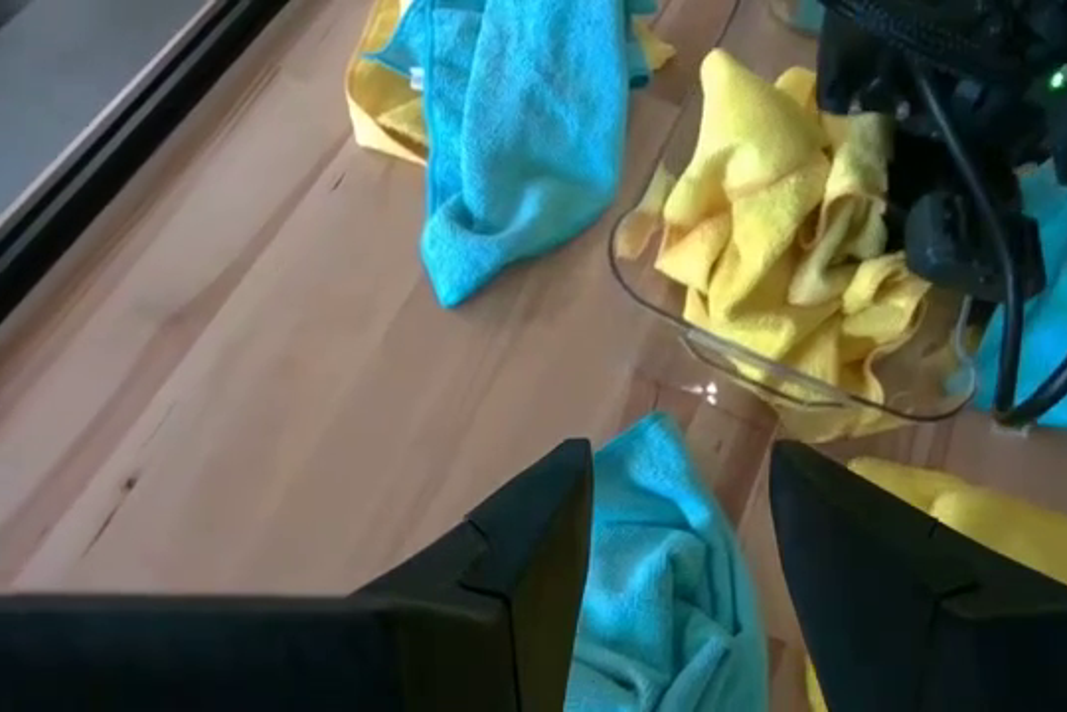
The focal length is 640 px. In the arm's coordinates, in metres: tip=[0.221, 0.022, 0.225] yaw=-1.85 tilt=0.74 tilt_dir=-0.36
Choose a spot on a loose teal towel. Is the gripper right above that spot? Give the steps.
Loose teal towel: at (656, 576)
Spot straight below the gripper: (621, 567)
Offset right in the picture ≈ 0.016 m
Offset up in the picture ≈ -0.005 m
Picture right, in the arm's axes = (cos(yaw), sin(yaw)) = (cos(-1.85), sin(-1.85)) = (-0.276, -0.961)
Picture up, in the arm's axes = (-sin(yaw), cos(yaw)) = (0.961, -0.276)
Move = offset right × picture right + offset up × picture up = 0.016 × (-0.276, -0.961) + (-0.005) × (0.961, -0.276) = (-0.009, -0.014) m
Target = tip + move = (0.221, 0.022) + (-0.009, -0.014) = (0.212, 0.008) m
Distance to move = √((-0.009)² + (-0.014)²) = 0.017 m
Lined up (within 0.02 m)? 0.017 < 0.02, so yes
